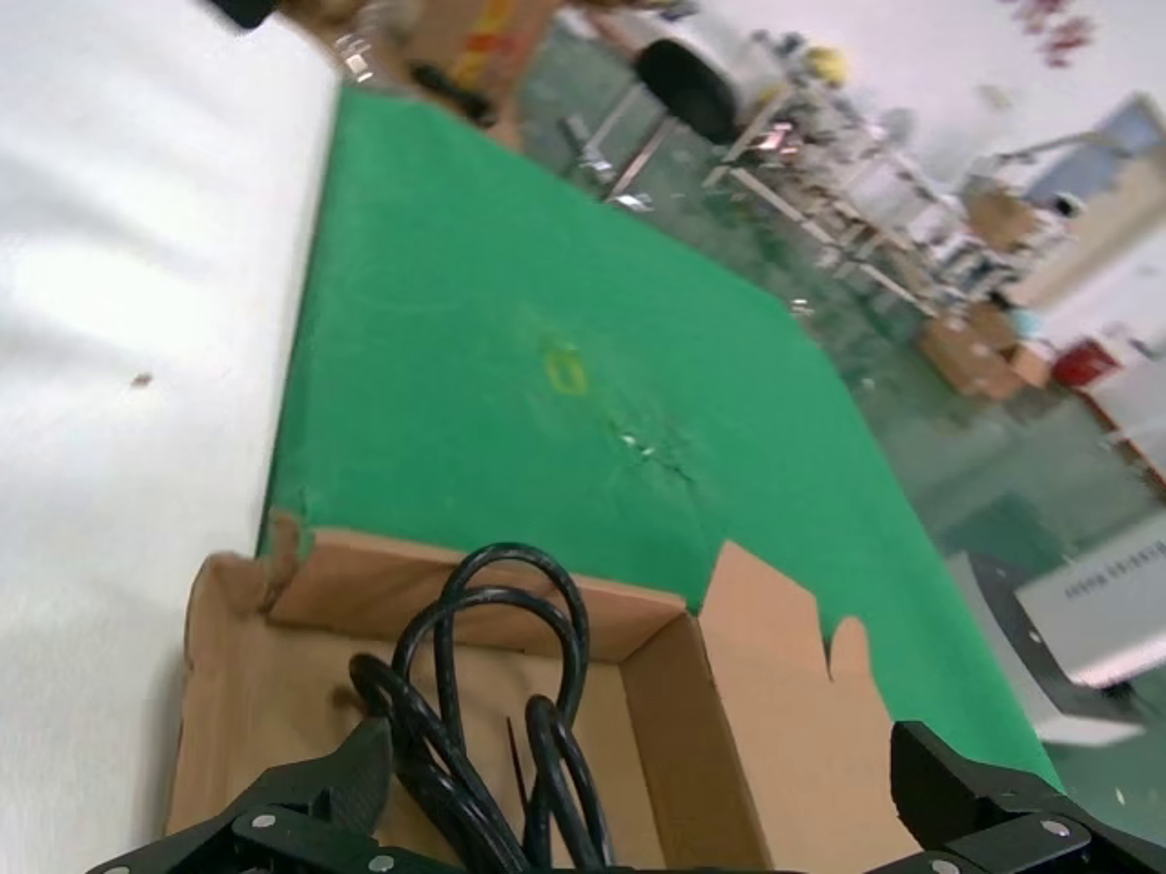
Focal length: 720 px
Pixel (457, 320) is 0 cm above the table.
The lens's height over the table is 26 cm.
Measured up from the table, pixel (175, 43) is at 0 cm.
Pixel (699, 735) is 4 cm above the table.
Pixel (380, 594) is 4 cm above the table.
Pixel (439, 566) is 6 cm above the table.
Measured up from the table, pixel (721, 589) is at 5 cm.
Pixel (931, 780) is 19 cm above the table.
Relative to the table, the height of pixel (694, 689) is 4 cm.
